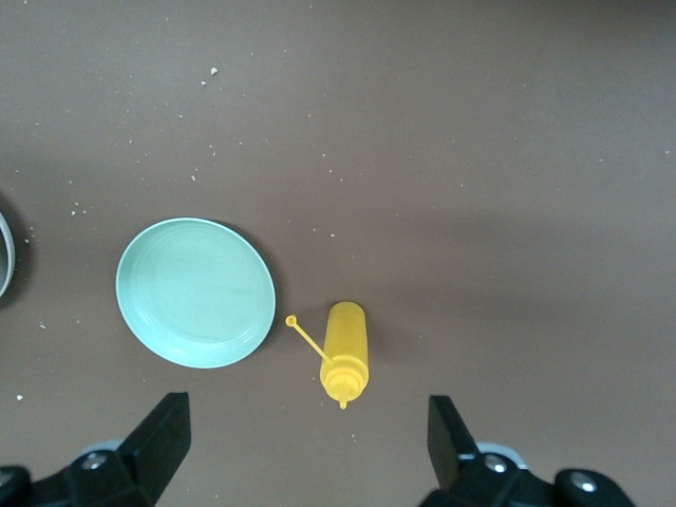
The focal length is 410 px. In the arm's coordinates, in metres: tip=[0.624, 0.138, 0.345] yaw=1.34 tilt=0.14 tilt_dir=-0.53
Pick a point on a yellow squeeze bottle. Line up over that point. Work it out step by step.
Yellow squeeze bottle: pixel (343, 374)
Spot straight below the gripper: (340, 233)
Offset right in the picture ~ 0.005 m
Offset up in the picture ~ -0.111 m
Picture right, in the arm's axes = (cos(yaw), sin(yaw)) = (cos(1.34), sin(1.34)) = (0.229, 0.973)
Picture up, in the arm's axes = (-sin(yaw), cos(yaw)) = (-0.973, 0.229)
Move = offset right * picture right + offset up * picture up = 0.005 * (0.229, 0.973) + (-0.111) * (-0.973, 0.229) = (0.109, -0.021) m
Target = tip + move = (0.624, 0.138) + (0.109, -0.021) = (0.733, 0.117) m
Length of the move = sqrt(0.109**2 + (-0.021)**2) = 0.111 m
Lined up before the move (within 0.02 m)? 0.111 >= 0.02, so no
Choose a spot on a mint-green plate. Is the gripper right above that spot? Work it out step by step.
Mint-green plate: pixel (195, 289)
Spot straight below the gripper: (340, 233)
Offset right in the picture ~ -0.186 m
Offset up in the picture ~ -0.073 m
Picture right, in the arm's axes = (cos(yaw), sin(yaw)) = (cos(1.34), sin(1.34)) = (0.229, 0.973)
Picture up, in the arm's axes = (-sin(yaw), cos(yaw)) = (-0.973, 0.229)
Move = offset right * picture right + offset up * picture up = -0.186 * (0.229, 0.973) + (-0.073) * (-0.973, 0.229) = (0.028, -0.198) m
Target = tip + move = (0.624, 0.138) + (0.028, -0.198) = (0.652, -0.060) m
Length of the move = sqrt(0.028**2 + (-0.198)**2) = 0.200 m
Lined up (within 0.02 m)? 0.200 >= 0.02, so no
